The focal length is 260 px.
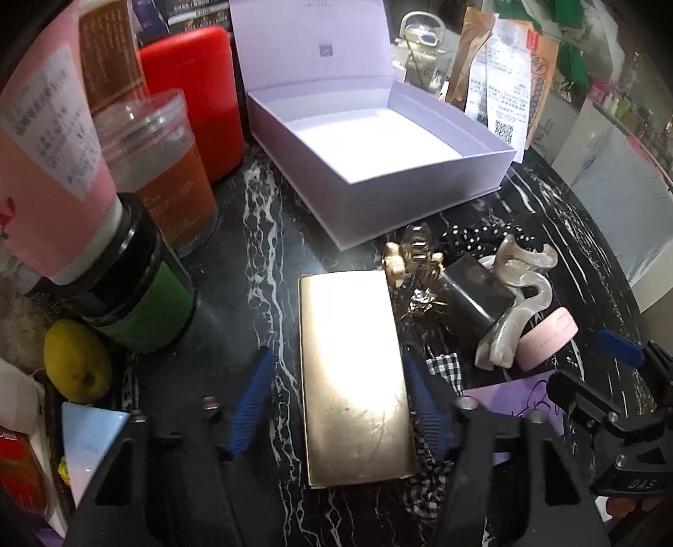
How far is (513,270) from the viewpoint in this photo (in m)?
0.14

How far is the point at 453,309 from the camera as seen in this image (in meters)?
0.13

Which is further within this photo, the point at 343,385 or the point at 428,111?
the point at 428,111

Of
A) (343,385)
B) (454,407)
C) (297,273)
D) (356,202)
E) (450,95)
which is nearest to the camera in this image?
(454,407)

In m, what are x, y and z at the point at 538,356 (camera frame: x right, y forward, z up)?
(0.118, 0.112, -0.042)

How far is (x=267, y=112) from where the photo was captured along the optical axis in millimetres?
193

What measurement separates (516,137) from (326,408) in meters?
0.42

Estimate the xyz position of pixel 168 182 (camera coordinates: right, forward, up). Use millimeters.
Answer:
(-101, 123, 62)

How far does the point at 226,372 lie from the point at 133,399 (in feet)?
0.24

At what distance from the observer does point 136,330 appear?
108mm

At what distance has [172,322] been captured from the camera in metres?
0.13

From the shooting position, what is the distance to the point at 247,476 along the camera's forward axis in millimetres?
106

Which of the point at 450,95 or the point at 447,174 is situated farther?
the point at 450,95

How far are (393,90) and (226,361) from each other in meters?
0.40

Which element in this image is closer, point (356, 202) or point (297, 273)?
point (356, 202)

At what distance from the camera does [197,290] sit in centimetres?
16.1

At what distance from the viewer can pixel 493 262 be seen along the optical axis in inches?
5.56

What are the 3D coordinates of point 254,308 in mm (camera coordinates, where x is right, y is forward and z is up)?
(-51, 158, -15)

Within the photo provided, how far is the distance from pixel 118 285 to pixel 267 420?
4.07 inches

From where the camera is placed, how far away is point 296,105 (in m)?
0.27

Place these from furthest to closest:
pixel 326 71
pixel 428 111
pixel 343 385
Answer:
pixel 428 111, pixel 326 71, pixel 343 385

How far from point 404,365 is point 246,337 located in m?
0.09

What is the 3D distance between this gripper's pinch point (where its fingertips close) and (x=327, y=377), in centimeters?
2.9

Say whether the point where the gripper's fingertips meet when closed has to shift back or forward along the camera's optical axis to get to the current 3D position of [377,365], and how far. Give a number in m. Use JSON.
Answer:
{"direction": "back", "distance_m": 0.027}

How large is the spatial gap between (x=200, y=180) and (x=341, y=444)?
0.18m

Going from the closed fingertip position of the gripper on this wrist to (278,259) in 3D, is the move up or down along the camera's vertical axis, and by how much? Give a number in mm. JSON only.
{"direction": "up", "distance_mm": 52}

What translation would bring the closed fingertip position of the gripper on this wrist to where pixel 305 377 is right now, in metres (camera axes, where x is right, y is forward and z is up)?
(-0.012, -0.029, -0.003)
